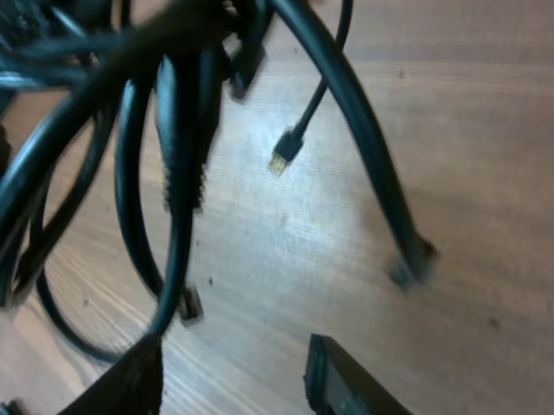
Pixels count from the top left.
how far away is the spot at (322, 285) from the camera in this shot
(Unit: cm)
approximately 30.8 cm
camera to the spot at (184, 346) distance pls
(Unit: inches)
approximately 14.5 in
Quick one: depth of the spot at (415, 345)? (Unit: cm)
approximately 26.8 cm
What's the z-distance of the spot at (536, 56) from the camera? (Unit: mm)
approximately 263 mm
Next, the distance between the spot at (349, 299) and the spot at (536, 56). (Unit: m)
approximately 0.201 m
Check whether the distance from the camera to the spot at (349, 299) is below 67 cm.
yep
